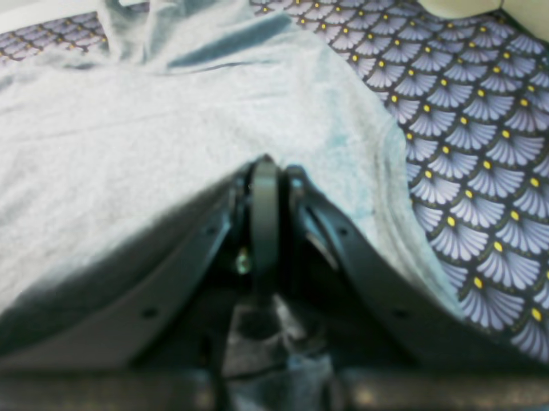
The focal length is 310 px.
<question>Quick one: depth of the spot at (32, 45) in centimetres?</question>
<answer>37.8 centimetres</answer>
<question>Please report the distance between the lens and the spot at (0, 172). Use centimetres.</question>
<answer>28.0 centimetres</answer>
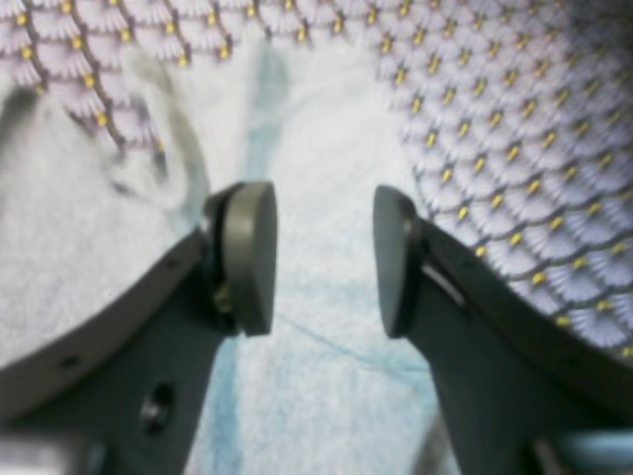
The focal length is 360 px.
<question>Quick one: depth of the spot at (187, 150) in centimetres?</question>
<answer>22.4 centimetres</answer>
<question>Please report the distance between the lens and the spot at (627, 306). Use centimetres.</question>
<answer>22.7 centimetres</answer>
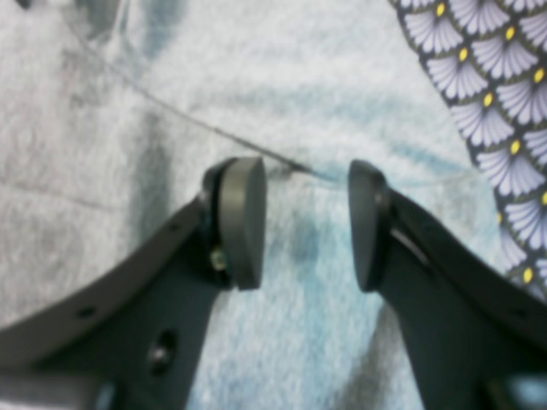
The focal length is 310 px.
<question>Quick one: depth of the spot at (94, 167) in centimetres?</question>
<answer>15.5 centimetres</answer>
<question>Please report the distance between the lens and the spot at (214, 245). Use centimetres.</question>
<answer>9.1 centimetres</answer>
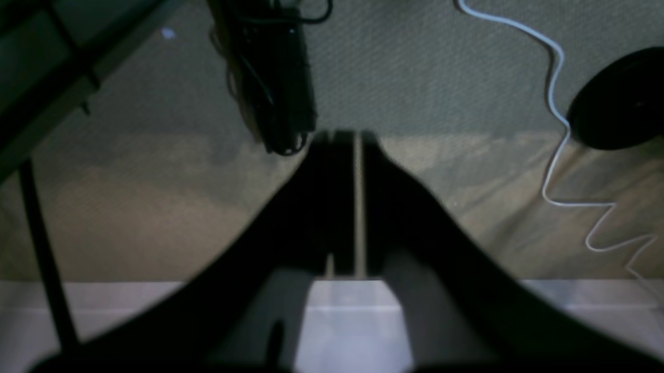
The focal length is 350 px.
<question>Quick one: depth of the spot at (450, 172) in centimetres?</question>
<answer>77.1 centimetres</answer>
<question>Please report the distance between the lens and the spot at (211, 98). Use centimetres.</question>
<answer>65.1 centimetres</answer>
